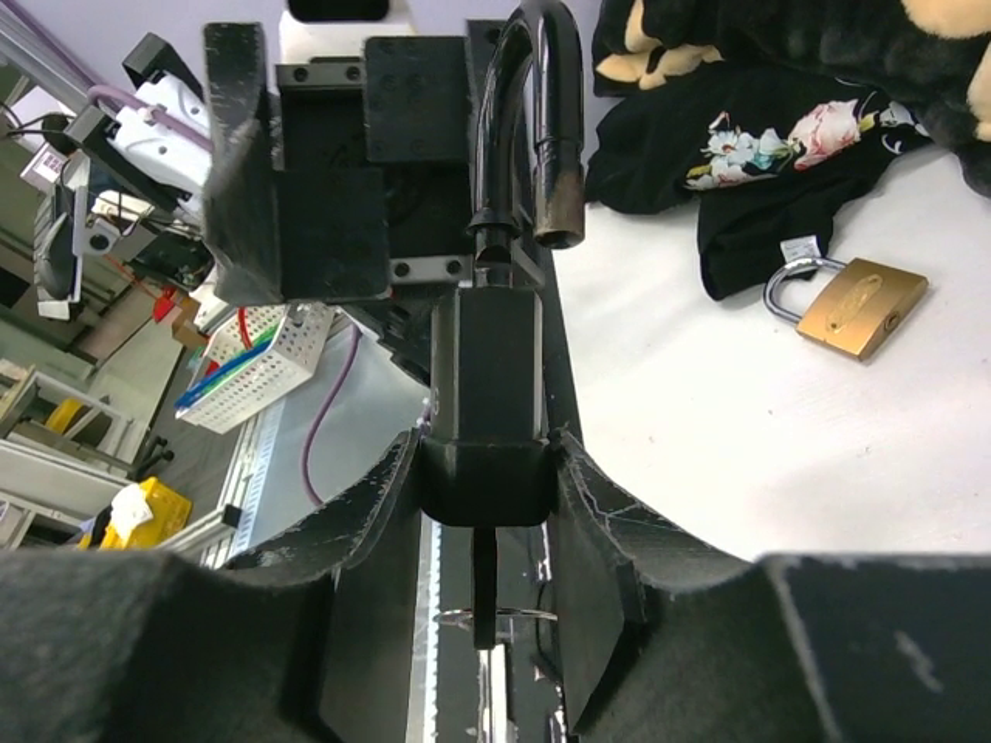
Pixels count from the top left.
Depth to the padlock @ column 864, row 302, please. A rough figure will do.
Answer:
The padlock @ column 864, row 302 sits about 40 centimeters away.
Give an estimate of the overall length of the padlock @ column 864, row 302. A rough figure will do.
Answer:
10 centimeters, roughly.
